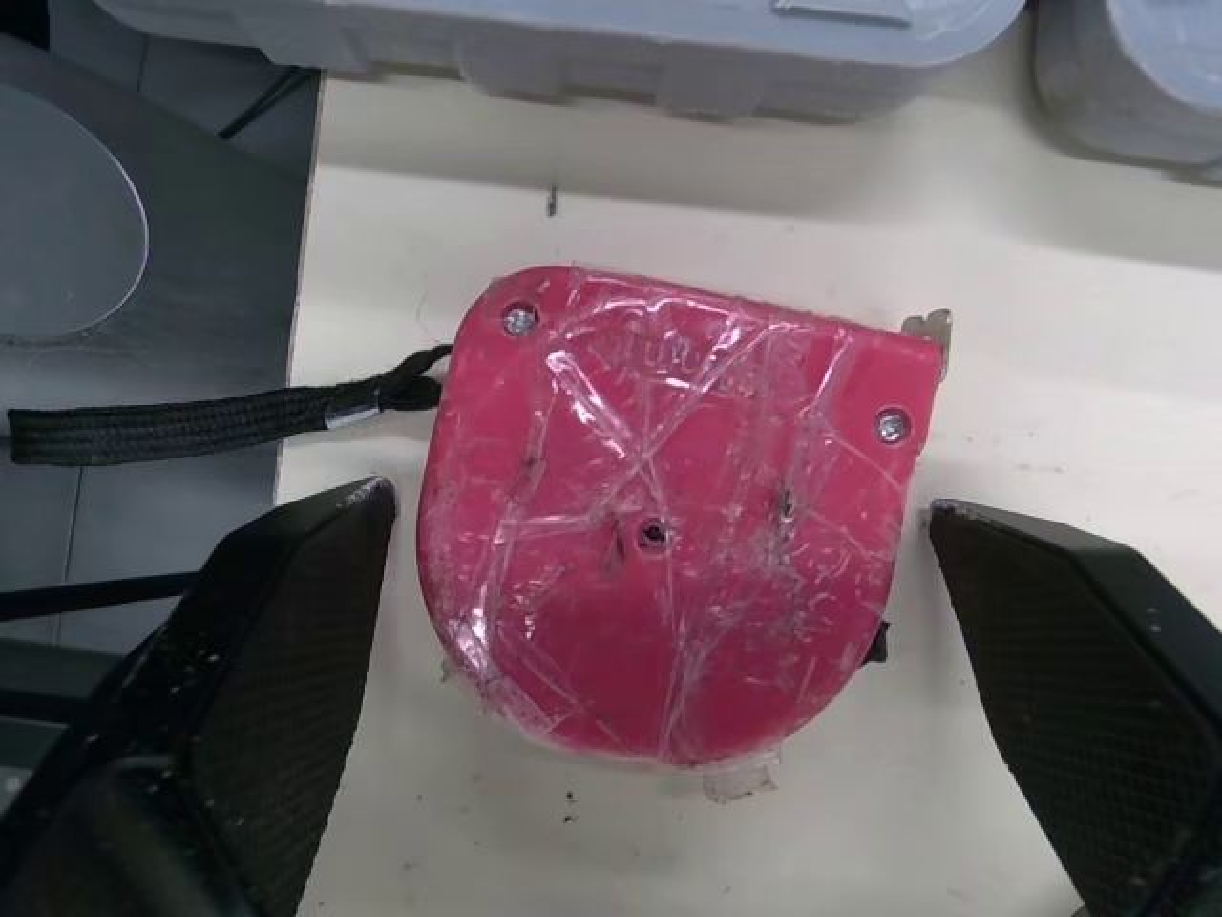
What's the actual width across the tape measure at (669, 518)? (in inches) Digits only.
2.2
